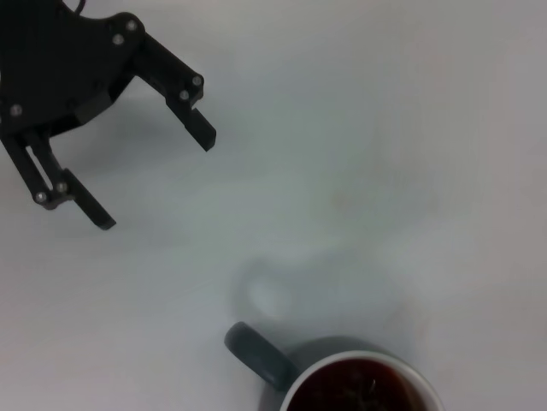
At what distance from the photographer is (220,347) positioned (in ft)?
1.04

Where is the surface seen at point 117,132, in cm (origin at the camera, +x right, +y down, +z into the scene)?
(-10.9, -5.0, 34.9)

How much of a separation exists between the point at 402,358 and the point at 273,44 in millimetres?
231

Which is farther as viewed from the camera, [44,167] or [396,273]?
[396,273]

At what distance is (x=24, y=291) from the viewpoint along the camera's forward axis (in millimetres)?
319

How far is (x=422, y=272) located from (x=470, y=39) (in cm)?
17.8

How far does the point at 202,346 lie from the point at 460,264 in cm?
17.3

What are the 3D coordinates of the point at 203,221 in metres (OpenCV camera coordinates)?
(-0.049, 0.009, 0.337)

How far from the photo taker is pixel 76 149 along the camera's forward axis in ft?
1.13

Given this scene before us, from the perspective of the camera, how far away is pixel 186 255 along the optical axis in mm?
331

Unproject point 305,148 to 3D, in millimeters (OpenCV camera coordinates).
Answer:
(18, -40, 355)

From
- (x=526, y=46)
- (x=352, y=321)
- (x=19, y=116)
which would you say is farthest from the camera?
(x=526, y=46)

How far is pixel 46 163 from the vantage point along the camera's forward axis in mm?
253

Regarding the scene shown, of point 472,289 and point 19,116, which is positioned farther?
point 472,289

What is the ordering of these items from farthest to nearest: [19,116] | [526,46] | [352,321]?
1. [526,46]
2. [352,321]
3. [19,116]

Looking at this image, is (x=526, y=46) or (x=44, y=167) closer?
(x=44, y=167)

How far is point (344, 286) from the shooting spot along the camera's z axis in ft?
1.09

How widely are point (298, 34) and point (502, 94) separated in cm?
15.2

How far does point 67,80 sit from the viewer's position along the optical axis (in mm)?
251

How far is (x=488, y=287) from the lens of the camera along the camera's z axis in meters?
0.34

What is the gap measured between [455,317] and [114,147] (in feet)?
0.81

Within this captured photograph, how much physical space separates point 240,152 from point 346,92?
0.09 metres

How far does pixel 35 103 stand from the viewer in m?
0.25
